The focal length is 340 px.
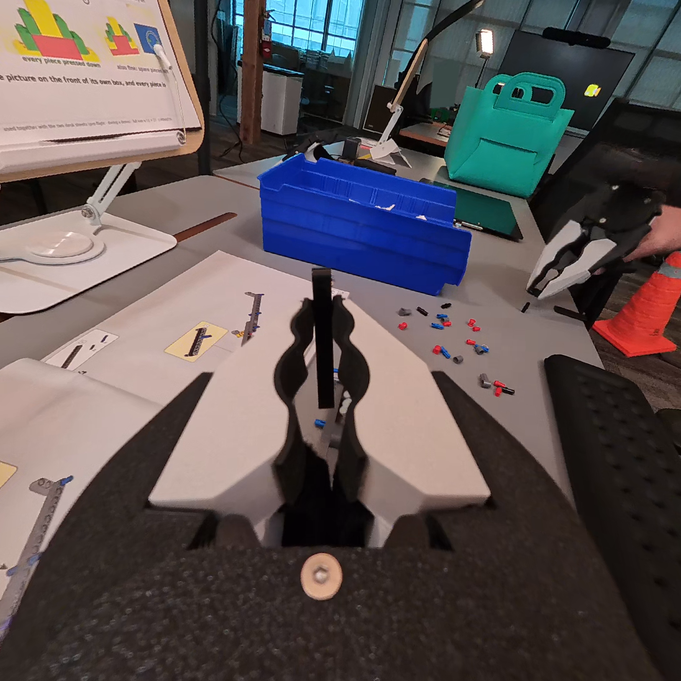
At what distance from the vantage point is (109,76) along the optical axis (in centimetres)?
30.8

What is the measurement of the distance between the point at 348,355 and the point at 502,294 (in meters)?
0.511

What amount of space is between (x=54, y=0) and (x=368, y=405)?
1.380 ft

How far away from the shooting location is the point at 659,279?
176.5 centimetres

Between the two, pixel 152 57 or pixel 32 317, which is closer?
pixel 32 317

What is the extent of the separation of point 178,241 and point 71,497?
37.2cm

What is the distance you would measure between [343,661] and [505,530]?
35 millimetres

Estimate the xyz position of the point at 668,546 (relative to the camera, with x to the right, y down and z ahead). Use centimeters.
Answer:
(21.6, 13.6, 23.1)

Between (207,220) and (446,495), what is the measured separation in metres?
0.574

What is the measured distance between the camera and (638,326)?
187.6 cm

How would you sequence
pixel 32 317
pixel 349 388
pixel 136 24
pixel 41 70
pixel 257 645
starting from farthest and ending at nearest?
1. pixel 136 24
2. pixel 32 317
3. pixel 41 70
4. pixel 349 388
5. pixel 257 645

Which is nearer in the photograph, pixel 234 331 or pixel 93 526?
pixel 93 526

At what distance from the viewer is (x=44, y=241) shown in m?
0.379

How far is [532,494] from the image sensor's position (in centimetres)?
6.6

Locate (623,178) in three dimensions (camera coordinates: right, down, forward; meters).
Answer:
(0.296, -0.170, 0.368)

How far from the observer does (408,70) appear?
1.244m

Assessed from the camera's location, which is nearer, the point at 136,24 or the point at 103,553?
the point at 103,553

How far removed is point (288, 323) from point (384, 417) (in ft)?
0.171

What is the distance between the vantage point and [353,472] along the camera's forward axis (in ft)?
0.254

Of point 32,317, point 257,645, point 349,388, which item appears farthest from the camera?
point 32,317

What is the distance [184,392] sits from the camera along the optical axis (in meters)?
0.087

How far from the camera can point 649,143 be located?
1.025 metres

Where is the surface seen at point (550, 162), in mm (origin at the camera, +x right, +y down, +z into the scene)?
(713, -606, 1186)
